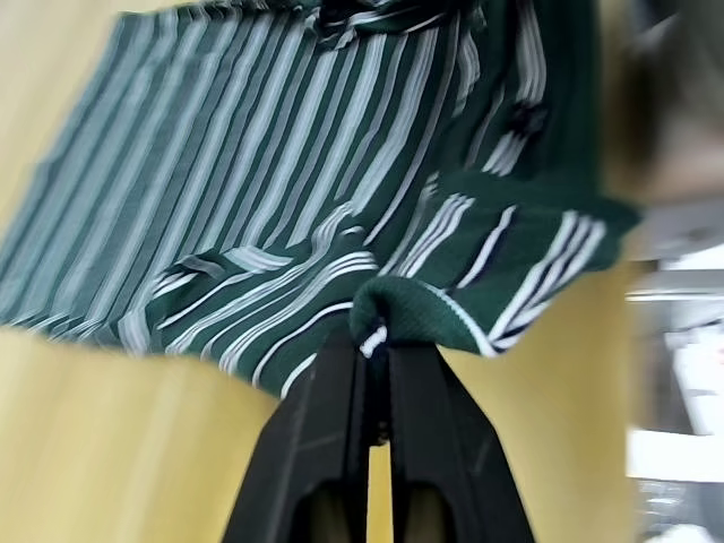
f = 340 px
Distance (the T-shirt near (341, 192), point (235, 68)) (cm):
16.7
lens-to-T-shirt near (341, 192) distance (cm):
21.8
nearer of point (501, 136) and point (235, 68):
point (501, 136)
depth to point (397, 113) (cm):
22.8
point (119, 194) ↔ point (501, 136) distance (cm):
28.0
